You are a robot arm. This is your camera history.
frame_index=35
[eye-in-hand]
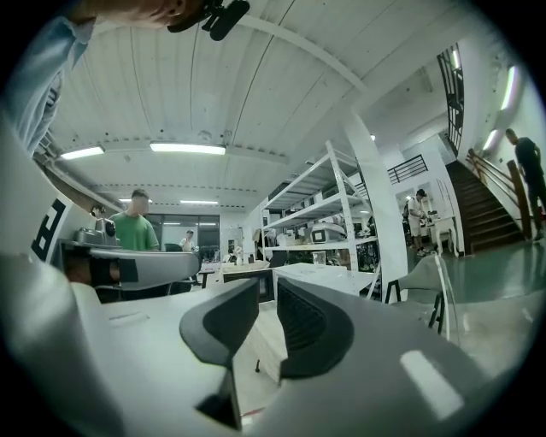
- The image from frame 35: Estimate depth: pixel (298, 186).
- 178cm from the camera.
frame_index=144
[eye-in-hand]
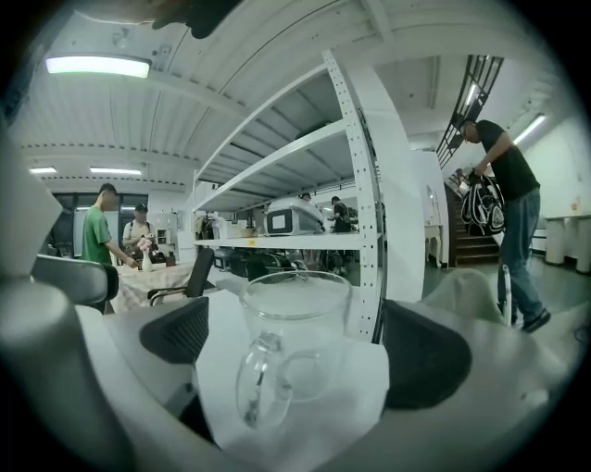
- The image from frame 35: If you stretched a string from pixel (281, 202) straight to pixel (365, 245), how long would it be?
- About 231cm.
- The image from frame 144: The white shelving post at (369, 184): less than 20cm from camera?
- no
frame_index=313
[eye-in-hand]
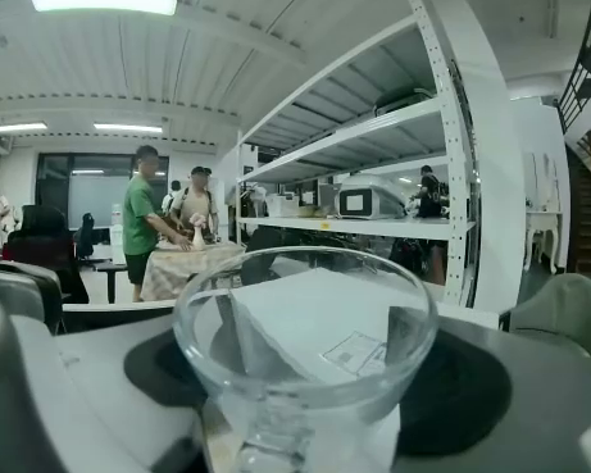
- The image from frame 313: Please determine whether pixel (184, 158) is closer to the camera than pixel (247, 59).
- no
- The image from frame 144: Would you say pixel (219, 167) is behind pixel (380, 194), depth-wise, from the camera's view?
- yes
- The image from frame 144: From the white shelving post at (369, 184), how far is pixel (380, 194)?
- About 55cm.
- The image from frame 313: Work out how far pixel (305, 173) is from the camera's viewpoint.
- Roughly 168cm from the viewpoint.
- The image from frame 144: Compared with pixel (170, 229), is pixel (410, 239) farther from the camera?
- no
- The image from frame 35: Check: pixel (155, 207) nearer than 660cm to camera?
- yes
